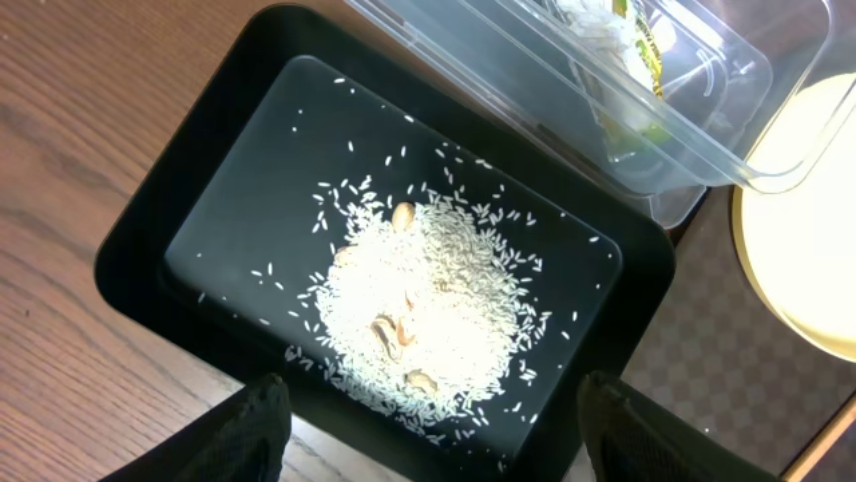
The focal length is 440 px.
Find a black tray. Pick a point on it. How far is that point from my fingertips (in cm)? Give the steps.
Where the fingertips would meet: pixel (427, 396), depth ~ 9.5 cm
Black tray: pixel (218, 218), depth ~ 26.1 cm
Ahead = object depth - fingertip depth = 26.1 - 9.5 = 16.6 cm
Right of the fingertips ~ -12.7 cm
Down from the fingertips ~ -4.8 cm
Straight-line distance = sqrt(ahead**2 + right**2 + down**2) = sqrt(16.6**2 + (-12.7)**2 + (-4.8)**2) = 21.4 cm
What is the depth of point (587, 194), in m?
0.26
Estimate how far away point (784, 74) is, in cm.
24.8
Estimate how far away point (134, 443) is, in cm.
25.5
